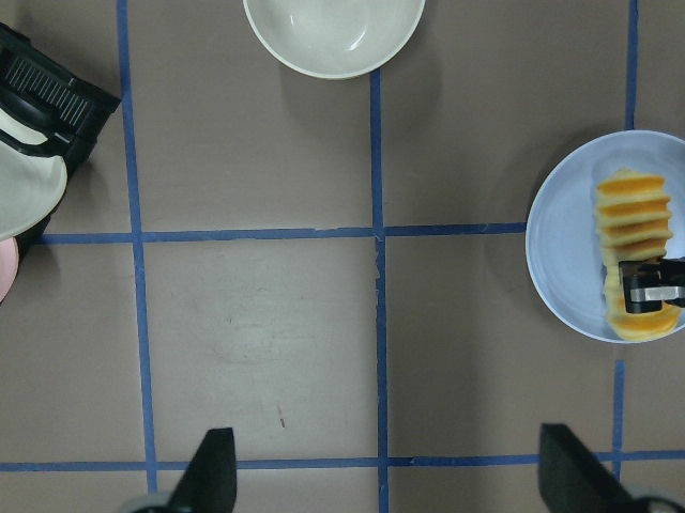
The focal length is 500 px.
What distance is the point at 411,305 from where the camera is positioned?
1.638 feet

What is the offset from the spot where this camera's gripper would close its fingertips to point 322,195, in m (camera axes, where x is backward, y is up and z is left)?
(-0.329, 0.120, 0.035)

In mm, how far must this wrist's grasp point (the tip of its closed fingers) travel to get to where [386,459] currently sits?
388

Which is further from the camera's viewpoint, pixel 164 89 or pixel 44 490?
pixel 44 490

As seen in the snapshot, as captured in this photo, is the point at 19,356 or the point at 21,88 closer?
the point at 21,88

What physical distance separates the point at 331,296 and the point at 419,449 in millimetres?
184

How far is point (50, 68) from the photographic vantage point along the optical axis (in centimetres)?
41.4

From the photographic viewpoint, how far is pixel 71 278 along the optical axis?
19.68 inches

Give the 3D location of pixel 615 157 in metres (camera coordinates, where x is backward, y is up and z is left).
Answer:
(-0.477, 0.097, -0.260)

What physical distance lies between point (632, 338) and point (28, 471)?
627mm

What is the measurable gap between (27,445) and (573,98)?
656 mm

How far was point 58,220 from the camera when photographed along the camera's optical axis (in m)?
0.494

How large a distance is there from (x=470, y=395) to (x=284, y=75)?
37.0cm

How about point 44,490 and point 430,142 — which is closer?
point 430,142

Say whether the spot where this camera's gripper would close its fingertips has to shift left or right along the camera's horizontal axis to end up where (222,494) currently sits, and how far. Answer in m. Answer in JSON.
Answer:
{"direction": "left", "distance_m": 0.045}

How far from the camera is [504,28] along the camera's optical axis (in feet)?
1.545

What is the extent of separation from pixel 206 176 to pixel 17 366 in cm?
27.8

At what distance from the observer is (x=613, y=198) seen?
1.466 feet

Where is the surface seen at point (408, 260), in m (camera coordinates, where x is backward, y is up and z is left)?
(-0.495, -0.002, -0.063)

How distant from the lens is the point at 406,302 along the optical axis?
499mm

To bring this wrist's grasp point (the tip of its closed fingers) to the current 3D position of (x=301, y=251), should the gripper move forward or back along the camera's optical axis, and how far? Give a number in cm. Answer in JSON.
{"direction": "forward", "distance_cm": 33.5}

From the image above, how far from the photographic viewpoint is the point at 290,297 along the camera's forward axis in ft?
1.640

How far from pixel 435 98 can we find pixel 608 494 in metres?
0.423

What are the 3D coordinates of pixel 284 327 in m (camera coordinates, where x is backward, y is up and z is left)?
(-0.503, -0.070, 0.062)

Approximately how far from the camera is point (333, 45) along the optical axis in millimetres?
464
